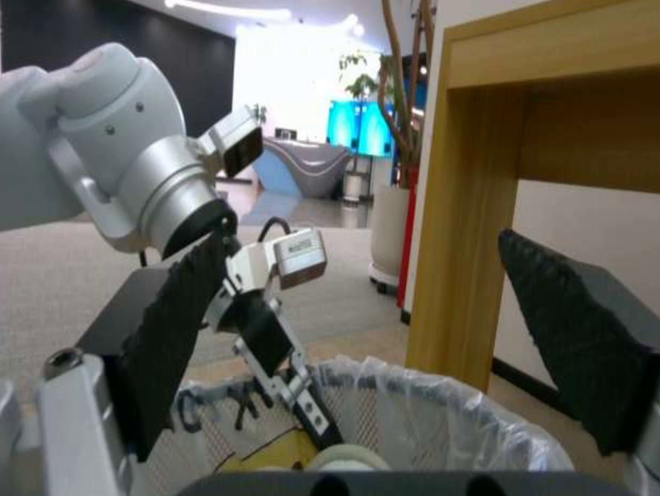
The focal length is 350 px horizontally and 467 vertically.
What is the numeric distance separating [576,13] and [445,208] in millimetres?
372

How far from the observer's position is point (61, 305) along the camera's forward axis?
1.41 m

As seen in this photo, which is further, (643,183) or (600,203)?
(600,203)

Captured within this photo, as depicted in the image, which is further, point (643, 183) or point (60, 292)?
point (60, 292)

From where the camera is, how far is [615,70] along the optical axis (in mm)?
557

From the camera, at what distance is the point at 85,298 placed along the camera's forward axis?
58.63 inches

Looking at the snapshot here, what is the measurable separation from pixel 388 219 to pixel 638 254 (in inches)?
43.63

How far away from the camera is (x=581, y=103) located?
0.88 metres

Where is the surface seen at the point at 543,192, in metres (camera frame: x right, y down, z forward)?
(0.784, -0.154, 1.249)

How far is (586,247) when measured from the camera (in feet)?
3.77

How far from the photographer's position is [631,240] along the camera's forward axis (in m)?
1.05

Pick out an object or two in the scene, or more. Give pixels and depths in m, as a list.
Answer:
- desk leg (455,223): 0.866 m

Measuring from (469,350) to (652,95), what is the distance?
2.073 feet

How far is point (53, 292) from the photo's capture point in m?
1.49

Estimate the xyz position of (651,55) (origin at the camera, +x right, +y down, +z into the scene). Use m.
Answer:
(0.500, -0.224, 0.523)

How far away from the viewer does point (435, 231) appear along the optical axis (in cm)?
81.9

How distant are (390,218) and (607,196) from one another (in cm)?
100.6

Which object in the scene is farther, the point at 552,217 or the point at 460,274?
the point at 552,217
